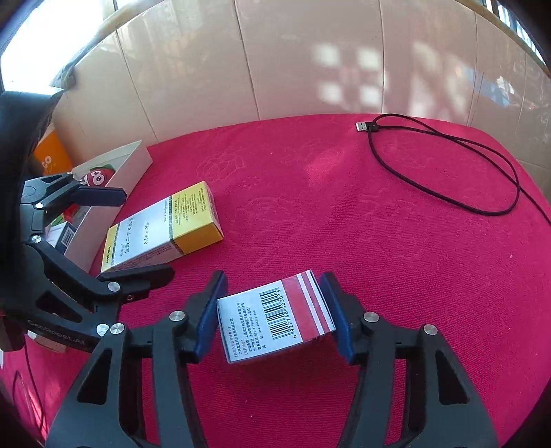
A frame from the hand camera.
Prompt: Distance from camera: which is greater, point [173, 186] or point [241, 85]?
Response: Point [241, 85]

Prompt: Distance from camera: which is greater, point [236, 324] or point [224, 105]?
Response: Point [224, 105]

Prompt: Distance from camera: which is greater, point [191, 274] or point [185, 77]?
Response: Point [185, 77]

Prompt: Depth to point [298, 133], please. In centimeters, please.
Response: 25.3 centimetres

